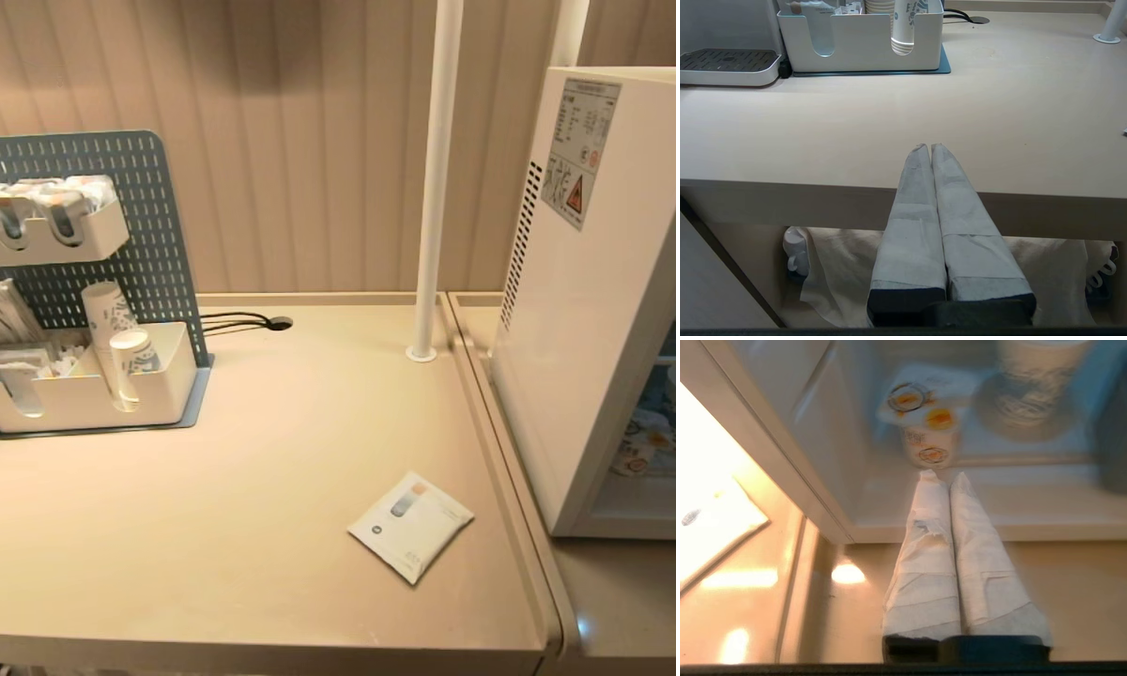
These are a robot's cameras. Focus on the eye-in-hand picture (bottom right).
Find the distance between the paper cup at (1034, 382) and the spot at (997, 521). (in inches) They're about 4.4 in apart.
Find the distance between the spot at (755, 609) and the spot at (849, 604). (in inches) They're about 3.5 in apart.
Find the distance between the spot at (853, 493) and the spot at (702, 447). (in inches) They're about 10.8 in apart.
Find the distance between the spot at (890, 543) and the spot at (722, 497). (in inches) They're about 8.0 in apart.
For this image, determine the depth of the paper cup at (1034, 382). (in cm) Depth: 22.7 cm.
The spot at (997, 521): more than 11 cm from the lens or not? yep
